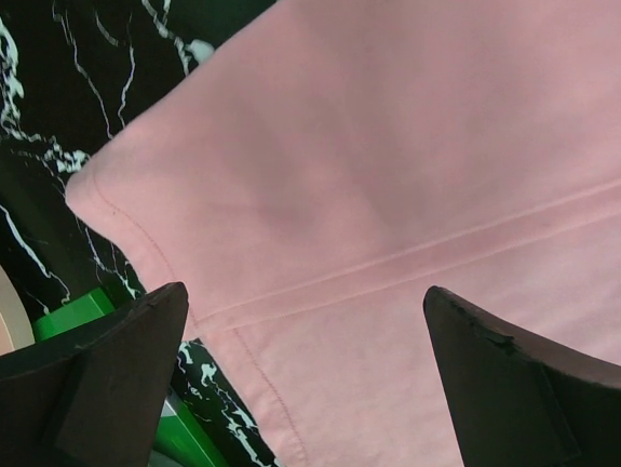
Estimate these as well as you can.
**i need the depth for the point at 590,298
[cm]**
15.2 centimeters.

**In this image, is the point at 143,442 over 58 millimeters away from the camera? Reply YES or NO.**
YES

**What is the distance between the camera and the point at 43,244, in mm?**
About 271 millimeters.

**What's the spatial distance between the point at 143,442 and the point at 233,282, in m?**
approx 0.105 meters

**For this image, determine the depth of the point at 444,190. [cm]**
It's 15.5 centimeters away.

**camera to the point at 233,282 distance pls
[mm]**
Estimated at 212 millimeters.

